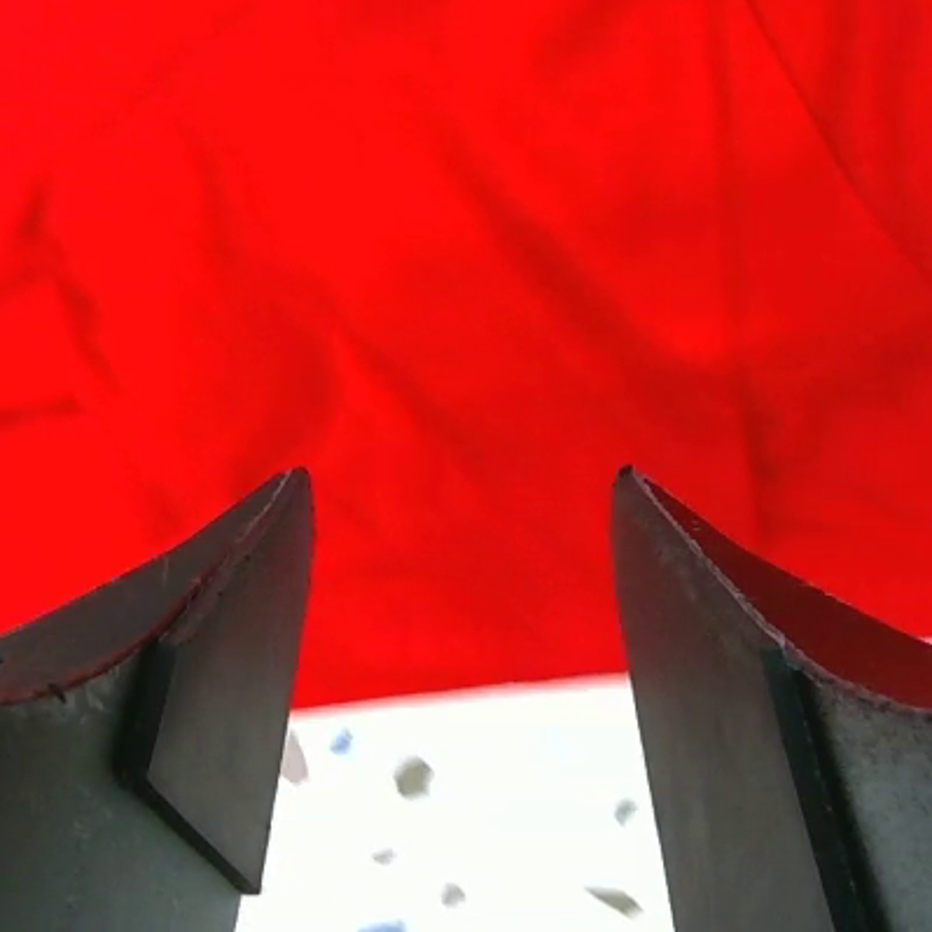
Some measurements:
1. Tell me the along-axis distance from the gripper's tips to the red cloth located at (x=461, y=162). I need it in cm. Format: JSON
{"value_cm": 10.7}
